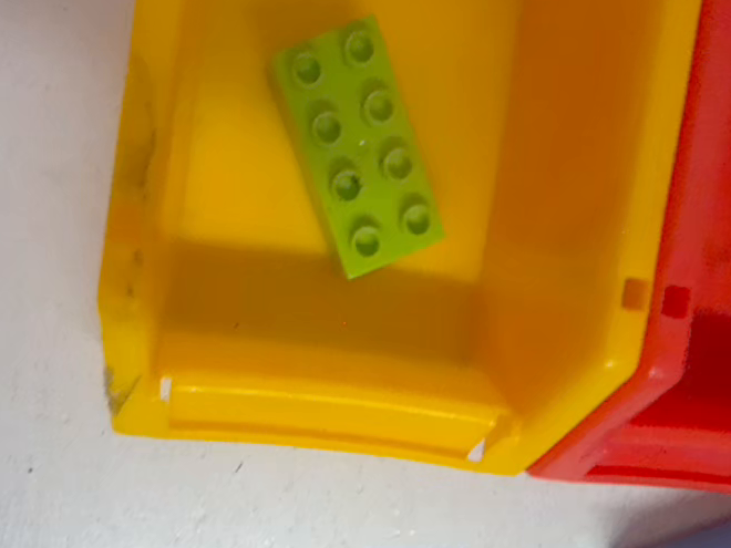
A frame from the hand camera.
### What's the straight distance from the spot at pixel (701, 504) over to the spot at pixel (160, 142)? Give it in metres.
0.231 metres

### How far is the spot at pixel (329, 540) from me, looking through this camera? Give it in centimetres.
24.6 centimetres

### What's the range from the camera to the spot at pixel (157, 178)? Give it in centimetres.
15.0 centimetres

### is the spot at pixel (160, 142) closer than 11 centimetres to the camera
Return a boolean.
false

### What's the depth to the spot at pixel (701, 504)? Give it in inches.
10.9 inches

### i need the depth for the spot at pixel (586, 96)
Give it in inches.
7.8 inches

